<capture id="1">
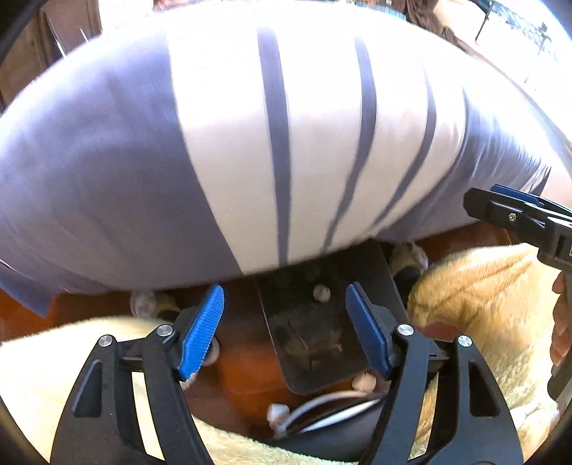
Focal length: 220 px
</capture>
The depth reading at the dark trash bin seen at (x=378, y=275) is 0.303 meters.
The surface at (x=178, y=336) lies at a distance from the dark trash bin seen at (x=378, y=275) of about 0.292 meters.
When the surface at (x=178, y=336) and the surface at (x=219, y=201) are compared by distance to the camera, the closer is the surface at (x=178, y=336).
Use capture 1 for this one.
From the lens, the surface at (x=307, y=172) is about 0.131 meters away.
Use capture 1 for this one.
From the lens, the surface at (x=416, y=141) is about 0.124 meters away.
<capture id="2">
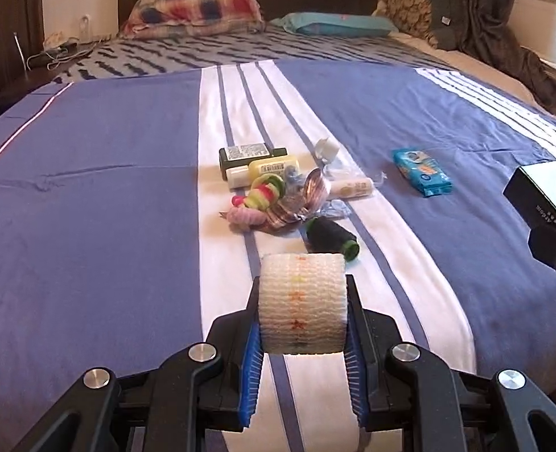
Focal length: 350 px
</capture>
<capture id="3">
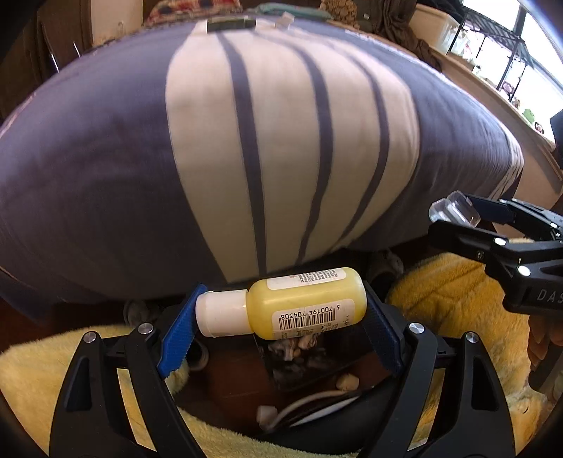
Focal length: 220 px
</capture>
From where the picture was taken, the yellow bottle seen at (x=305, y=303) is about 0.089 meters away.
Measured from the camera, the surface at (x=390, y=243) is 0.336 meters away.
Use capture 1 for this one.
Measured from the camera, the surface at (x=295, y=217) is 0.171 meters away.
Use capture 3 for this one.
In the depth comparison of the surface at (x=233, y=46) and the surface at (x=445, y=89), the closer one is the surface at (x=233, y=46).
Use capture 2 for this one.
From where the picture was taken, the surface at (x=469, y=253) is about 0.294 meters away.
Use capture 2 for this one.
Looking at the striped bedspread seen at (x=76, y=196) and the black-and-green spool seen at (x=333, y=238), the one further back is the striped bedspread.
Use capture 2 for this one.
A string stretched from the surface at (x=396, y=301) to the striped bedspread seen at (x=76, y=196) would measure 0.365 meters.
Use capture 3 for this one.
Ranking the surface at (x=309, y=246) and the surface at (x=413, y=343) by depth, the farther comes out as the surface at (x=309, y=246).
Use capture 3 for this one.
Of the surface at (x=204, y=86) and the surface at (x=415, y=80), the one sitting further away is the surface at (x=415, y=80).
